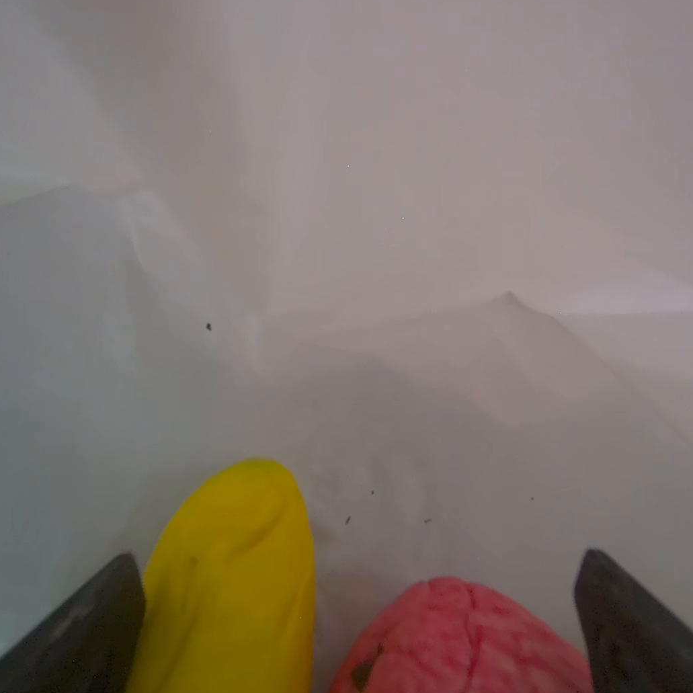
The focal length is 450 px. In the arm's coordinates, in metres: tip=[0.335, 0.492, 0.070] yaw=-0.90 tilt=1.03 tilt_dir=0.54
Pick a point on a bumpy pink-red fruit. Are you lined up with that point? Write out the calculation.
Bumpy pink-red fruit: pixel (456, 664)
Where the gripper would land if lowered straight down: (325, 587)
Error right in the picture ≈ 0.022 m
Error up in the picture ≈ -0.014 m
Picture right, in the arm's axes = (cos(yaw), sin(yaw)) = (cos(-0.90), sin(-0.90)) = (0.622, -0.783)
Picture up, in the arm's axes = (-sin(yaw), cos(yaw)) = (0.783, 0.622)
Move = error right · picture right + error up · picture up = 0.022 · (0.622, -0.783) + (-0.014) · (0.783, 0.622) = (0.003, -0.026) m
New position = tip + move = (0.335, 0.492) + (0.003, -0.026) = (0.338, 0.466) m
Distance to move = √(0.003² + (-0.026)²) = 0.026 m
Lined up (within 0.02 m)? 0.026 ≥ 0.02, so no
